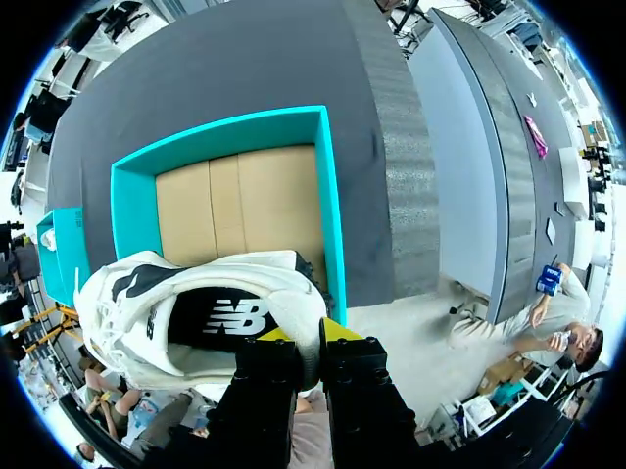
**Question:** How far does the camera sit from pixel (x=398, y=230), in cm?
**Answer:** Around 39.4 centimeters.

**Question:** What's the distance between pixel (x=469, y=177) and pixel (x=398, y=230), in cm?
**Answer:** Close to 46.2 centimeters.

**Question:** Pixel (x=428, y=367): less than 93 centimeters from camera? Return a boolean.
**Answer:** False

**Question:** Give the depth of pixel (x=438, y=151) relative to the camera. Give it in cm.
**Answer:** 68.5 centimeters, roughly.

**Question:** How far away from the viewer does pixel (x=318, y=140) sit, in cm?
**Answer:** 28.5 centimeters or so.

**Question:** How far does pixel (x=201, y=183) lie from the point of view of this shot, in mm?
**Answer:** Somewhere near 358 millimeters.

